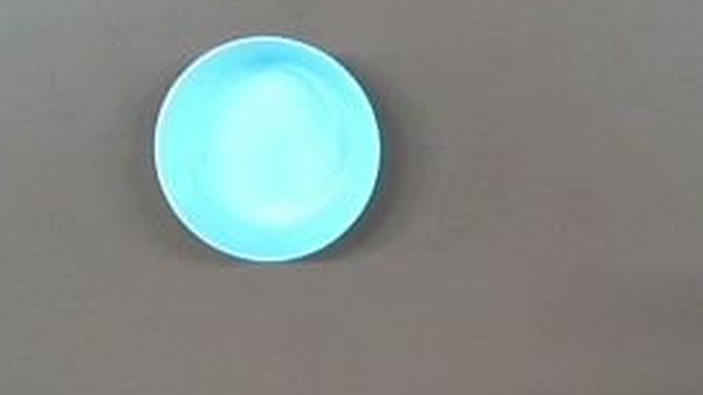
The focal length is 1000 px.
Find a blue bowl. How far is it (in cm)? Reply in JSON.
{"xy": [270, 140], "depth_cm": 57.0}
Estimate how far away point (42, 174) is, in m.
0.574
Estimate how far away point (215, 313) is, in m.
0.586
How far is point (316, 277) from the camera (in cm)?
58.3
